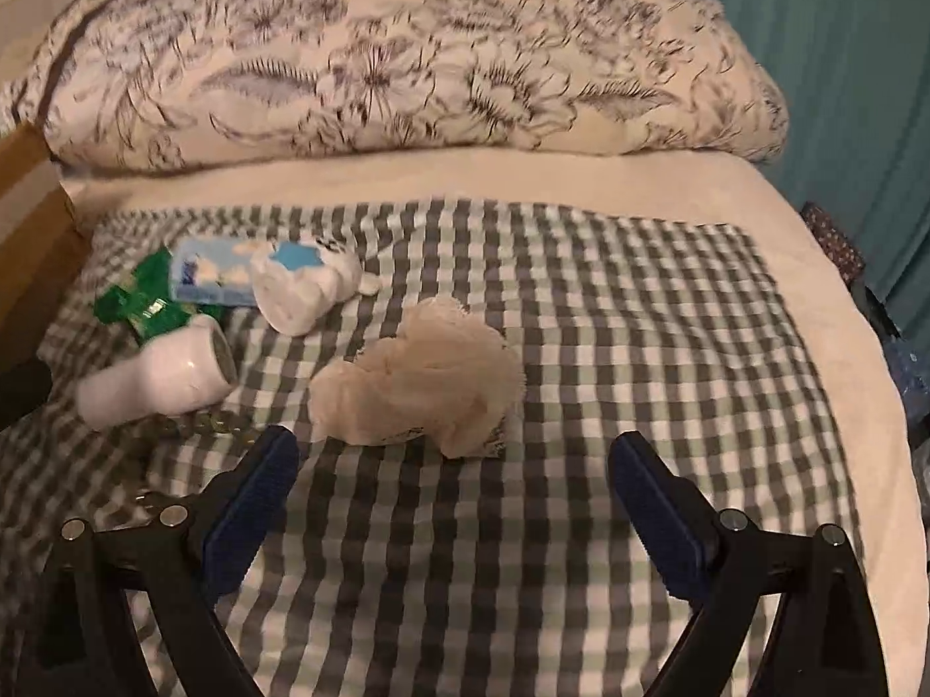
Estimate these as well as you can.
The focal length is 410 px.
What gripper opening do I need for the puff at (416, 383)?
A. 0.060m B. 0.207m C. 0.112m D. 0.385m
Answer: A.
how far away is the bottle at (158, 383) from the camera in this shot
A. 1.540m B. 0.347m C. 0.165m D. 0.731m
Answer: C.
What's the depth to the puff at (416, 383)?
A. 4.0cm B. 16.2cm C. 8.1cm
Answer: B.
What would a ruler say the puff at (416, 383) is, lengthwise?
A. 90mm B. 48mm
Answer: A.
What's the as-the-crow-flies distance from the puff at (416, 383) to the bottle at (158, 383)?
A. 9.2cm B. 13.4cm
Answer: B.
